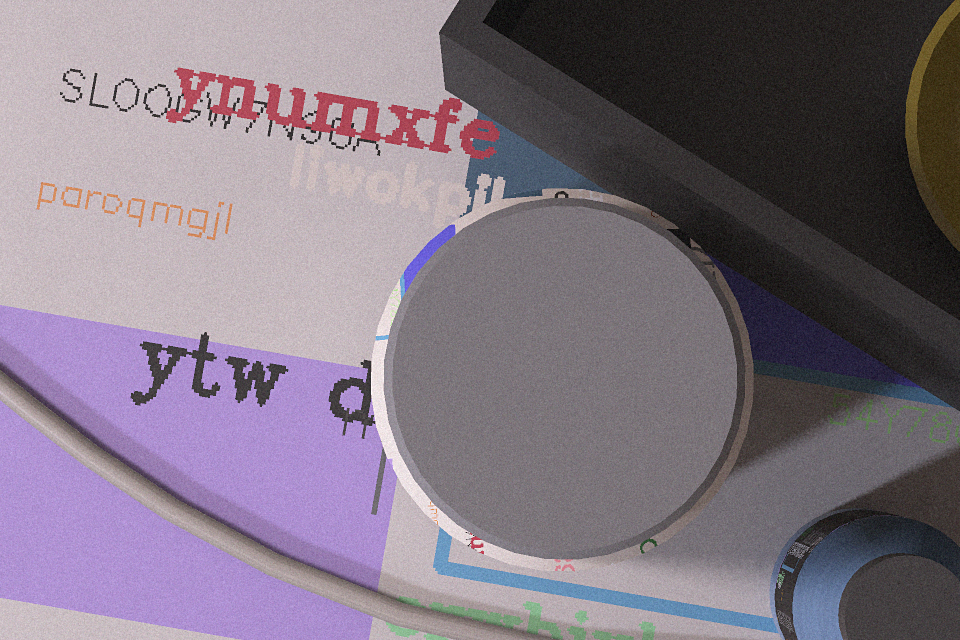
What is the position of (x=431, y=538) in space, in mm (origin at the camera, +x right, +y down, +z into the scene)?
(-13, 59, 801)

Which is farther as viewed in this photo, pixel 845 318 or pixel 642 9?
pixel 642 9

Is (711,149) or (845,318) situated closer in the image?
(845,318)

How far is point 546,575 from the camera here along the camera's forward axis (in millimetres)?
801

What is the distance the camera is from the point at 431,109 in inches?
31.70

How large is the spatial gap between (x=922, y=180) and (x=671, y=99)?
7.2cm

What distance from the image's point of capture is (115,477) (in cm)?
79.6

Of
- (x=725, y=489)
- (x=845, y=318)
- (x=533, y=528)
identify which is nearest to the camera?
(x=533, y=528)

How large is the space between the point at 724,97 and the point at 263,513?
16.7 cm

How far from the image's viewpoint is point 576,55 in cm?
80.3

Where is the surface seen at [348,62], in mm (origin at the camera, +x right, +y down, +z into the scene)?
(-35, -69, 805)

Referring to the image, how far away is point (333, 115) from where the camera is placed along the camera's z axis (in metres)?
0.805

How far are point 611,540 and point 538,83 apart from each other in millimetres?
107

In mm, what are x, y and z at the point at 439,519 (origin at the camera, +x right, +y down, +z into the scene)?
(-9, 45, 680)

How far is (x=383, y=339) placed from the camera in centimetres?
68.0

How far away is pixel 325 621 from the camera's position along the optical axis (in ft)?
2.626

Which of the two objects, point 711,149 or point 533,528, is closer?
point 533,528

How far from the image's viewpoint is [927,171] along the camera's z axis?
30.77 inches

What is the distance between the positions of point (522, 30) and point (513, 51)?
0.119 meters

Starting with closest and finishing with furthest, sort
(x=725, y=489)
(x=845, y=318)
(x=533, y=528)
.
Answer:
(x=533, y=528) < (x=845, y=318) < (x=725, y=489)

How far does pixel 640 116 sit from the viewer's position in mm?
802

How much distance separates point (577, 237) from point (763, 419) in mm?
156

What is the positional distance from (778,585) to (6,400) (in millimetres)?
210
